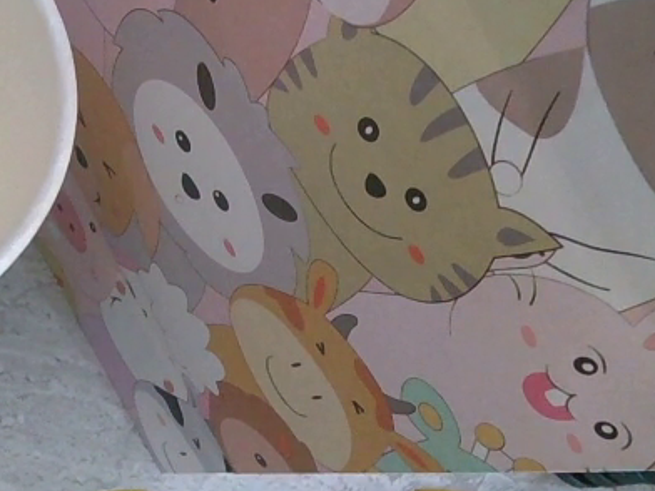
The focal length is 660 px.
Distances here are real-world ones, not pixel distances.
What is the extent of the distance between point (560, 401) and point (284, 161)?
68 millimetres

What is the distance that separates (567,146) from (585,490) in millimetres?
396

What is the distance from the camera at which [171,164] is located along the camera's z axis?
0.531ft

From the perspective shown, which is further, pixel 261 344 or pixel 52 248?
pixel 52 248

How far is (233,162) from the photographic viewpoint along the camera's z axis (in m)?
0.14

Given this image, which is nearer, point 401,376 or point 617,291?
point 617,291

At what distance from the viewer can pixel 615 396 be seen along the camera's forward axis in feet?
0.35

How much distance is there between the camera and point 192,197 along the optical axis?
162mm

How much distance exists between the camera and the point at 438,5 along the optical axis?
97 millimetres

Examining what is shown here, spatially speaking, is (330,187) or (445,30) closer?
(445,30)

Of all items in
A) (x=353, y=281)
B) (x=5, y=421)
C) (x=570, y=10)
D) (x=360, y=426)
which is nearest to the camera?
(x=570, y=10)

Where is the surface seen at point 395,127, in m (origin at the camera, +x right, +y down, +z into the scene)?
(0.011, -0.020, 0.112)

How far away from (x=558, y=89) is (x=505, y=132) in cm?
1.0

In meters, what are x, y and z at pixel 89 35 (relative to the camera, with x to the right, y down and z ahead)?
(-0.060, -0.052, 0.162)

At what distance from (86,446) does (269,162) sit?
0.17 metres

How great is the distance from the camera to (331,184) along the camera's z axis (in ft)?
0.42

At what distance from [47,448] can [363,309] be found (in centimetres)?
17.1

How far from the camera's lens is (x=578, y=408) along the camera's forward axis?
0.370ft

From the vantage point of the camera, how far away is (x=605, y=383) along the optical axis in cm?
10.7

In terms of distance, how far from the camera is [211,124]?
0.469 ft

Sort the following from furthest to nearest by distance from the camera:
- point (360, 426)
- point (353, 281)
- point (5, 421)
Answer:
1. point (5, 421)
2. point (360, 426)
3. point (353, 281)

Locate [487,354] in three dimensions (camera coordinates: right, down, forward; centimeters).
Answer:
(2.9, 2.0, 12.1)
